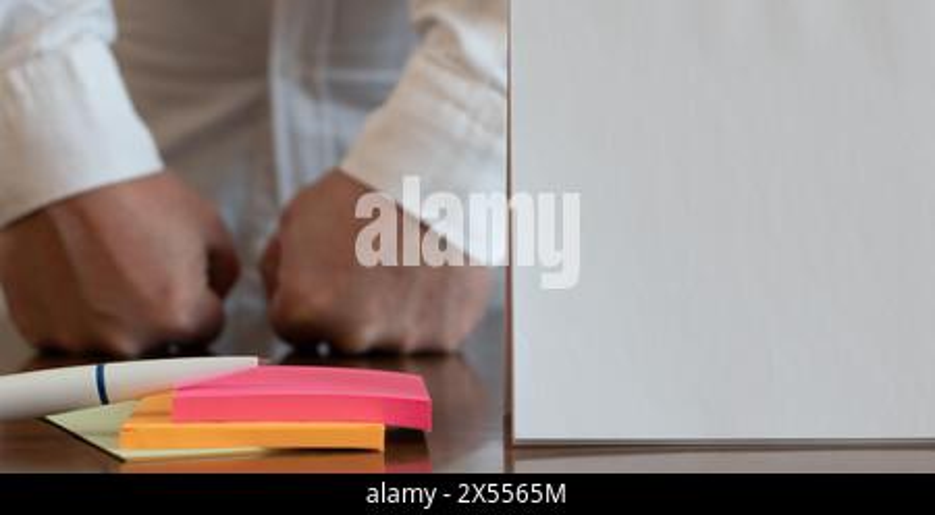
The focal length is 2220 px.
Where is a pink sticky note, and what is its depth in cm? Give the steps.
Position in the image: (306, 397)
Endpoints: (173, 397), (431, 399)
Span in the image = sqrt((431 - 173)**2 + (399 - 397)**2) = 258 px
Physical span ~ 7.4 cm
Distance = focal length * physical span / span in the image = 2220 * 7.4 / 258 = 63.7 cm
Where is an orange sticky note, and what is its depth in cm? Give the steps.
Position in the image: (239, 432)
Endpoints: (121, 426), (383, 439)
Span in the image = sqrt((383 - 121)**2 + (439 - 426)**2) = 262 px
Physical span ~ 7.4 cm
Distance = focal length * physical span / span in the image = 2220 * 7.4 / 262 = 62.7 cm
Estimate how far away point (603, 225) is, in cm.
63.5
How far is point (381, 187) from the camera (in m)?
0.935
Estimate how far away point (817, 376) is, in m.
0.631
